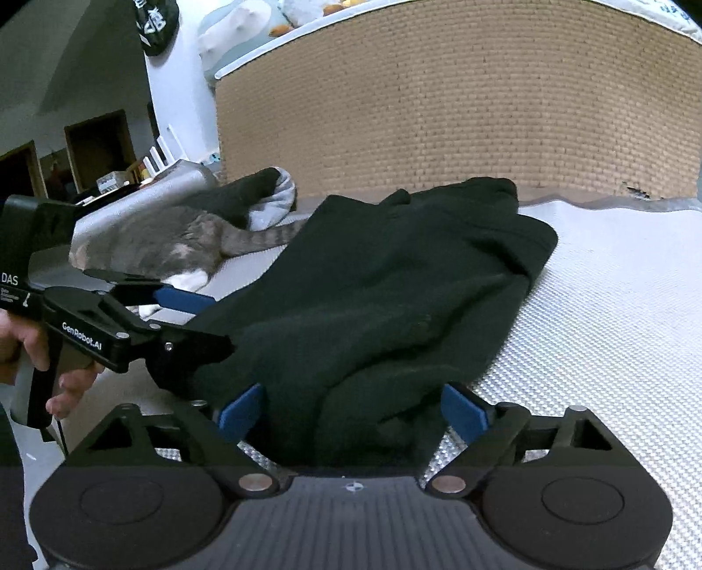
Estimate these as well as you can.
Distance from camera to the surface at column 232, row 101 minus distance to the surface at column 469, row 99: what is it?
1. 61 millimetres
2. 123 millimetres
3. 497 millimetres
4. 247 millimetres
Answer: 4.
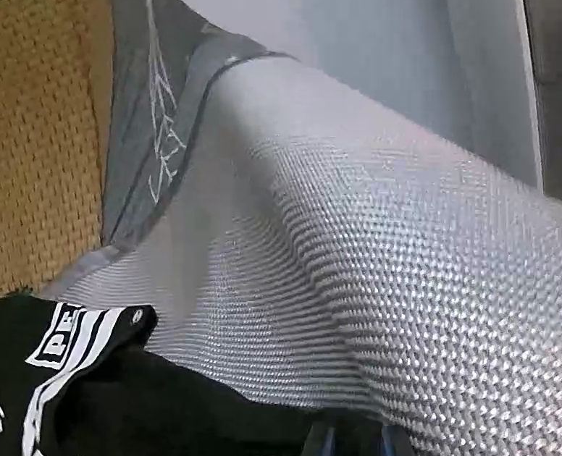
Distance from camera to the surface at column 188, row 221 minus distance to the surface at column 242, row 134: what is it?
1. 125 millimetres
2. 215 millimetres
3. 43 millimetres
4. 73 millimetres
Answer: 1.
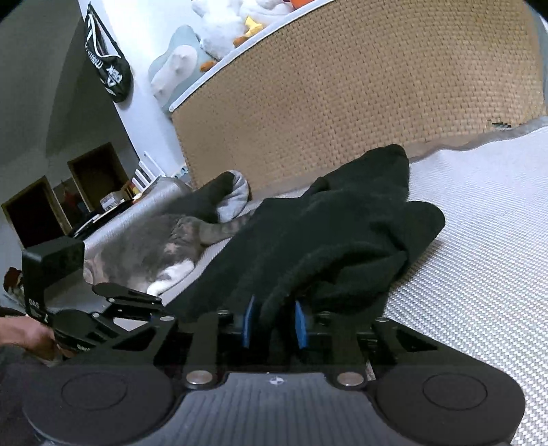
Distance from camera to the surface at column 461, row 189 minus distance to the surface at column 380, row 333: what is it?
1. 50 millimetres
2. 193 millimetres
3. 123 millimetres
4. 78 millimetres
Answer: 2.
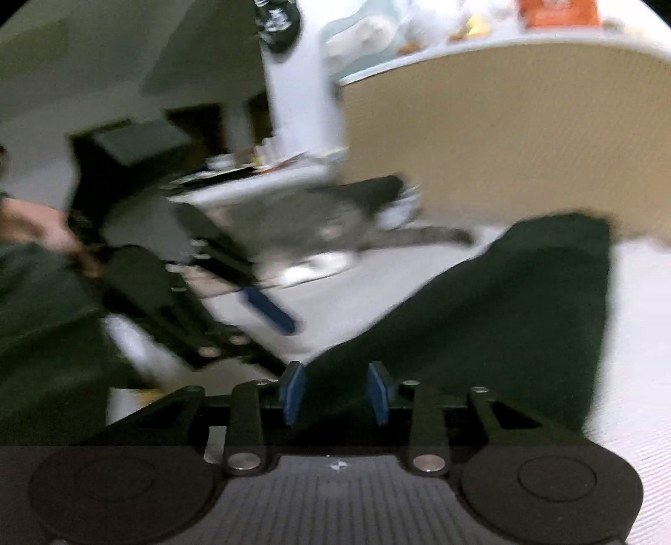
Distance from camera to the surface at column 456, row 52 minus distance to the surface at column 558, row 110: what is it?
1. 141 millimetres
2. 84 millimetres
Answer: 2.
